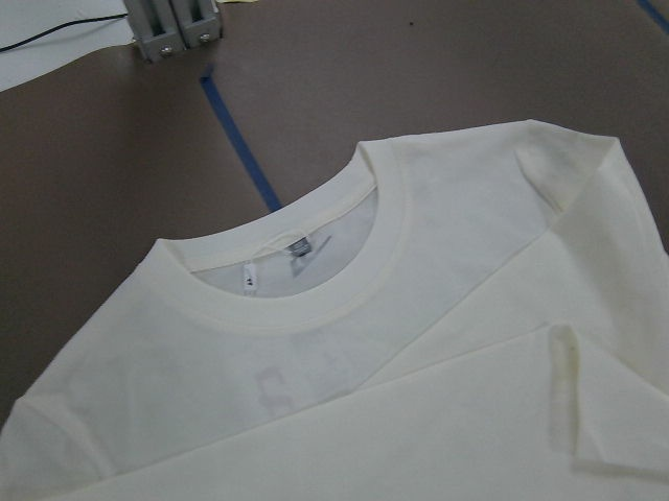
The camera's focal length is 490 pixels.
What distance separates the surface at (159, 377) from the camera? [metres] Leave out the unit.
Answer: 0.307
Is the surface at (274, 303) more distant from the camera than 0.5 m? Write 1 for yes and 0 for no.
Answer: 0
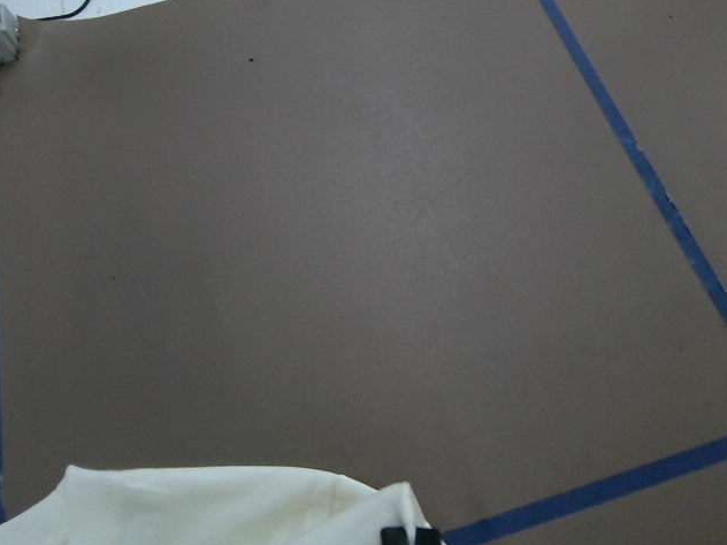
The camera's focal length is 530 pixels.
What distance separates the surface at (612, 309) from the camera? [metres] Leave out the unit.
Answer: 0.292
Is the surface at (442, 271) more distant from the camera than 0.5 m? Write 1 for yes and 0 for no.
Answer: 0
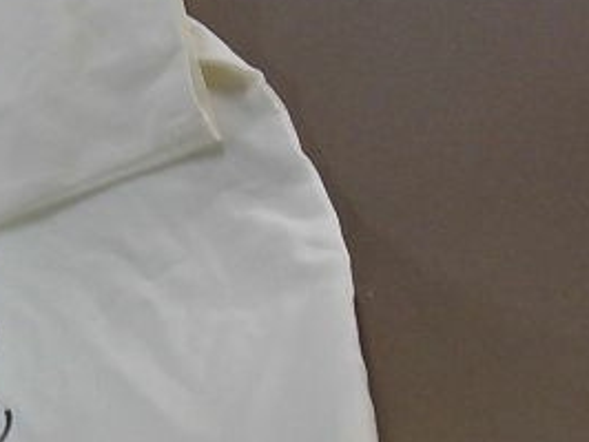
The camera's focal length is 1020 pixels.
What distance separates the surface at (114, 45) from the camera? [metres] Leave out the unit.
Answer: 0.398
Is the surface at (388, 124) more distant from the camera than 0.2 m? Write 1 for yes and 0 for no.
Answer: 1
